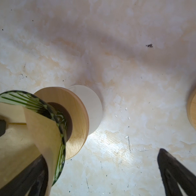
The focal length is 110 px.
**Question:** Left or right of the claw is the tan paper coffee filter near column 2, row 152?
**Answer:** left

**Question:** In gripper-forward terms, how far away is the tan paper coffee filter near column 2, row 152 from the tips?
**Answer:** 1.5 centimetres

